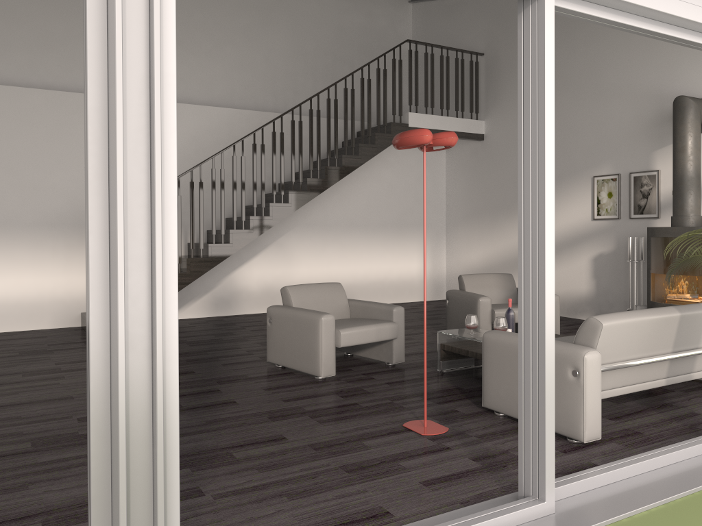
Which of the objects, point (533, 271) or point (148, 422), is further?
point (533, 271)

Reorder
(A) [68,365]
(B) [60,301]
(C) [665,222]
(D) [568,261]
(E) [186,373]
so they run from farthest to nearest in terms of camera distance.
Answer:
(D) [568,261]
(B) [60,301]
(C) [665,222]
(A) [68,365]
(E) [186,373]

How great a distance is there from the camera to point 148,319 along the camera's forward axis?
1.70 metres

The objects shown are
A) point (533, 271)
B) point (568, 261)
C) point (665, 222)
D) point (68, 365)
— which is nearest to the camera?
point (533, 271)

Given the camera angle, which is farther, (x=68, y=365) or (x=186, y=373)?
(x=68, y=365)

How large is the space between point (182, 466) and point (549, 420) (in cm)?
183

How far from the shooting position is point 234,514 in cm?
257

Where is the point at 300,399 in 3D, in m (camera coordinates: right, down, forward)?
(-0.36, 1.14, 4.34)

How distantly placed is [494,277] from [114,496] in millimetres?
5717

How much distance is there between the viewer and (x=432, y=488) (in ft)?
9.25

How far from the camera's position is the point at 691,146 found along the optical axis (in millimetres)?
6289

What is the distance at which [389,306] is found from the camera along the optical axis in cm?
541

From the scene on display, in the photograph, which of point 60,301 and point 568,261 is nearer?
point 60,301

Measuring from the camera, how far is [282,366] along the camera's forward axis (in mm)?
5276

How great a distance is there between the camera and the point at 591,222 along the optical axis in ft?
26.5

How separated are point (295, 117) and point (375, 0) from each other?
3.41 metres

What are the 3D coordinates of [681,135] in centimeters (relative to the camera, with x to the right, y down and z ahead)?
(345, -108, 633)

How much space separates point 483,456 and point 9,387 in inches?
145

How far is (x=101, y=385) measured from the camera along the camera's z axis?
1.72 metres

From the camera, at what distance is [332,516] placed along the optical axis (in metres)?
2.55

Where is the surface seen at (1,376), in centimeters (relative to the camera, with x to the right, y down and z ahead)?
(-293, 115, 509)

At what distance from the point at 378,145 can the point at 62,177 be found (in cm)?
427

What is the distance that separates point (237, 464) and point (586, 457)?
1.83 metres
